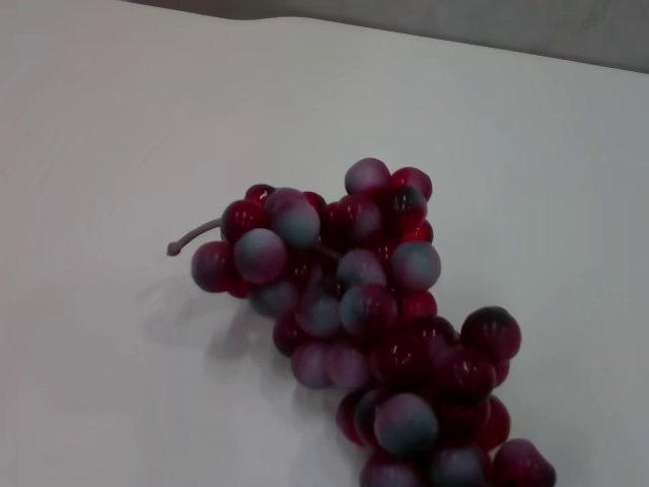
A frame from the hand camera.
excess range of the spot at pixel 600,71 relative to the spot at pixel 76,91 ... 8.8 centimeters
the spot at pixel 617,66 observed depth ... 45.8 centimeters
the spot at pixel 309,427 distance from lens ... 22.3 centimeters
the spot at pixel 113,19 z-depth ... 44.3 centimeters
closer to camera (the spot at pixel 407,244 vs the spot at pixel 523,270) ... the spot at pixel 407,244
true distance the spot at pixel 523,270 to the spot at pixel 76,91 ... 27.4 centimeters
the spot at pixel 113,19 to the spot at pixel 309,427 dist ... 34.9 centimeters
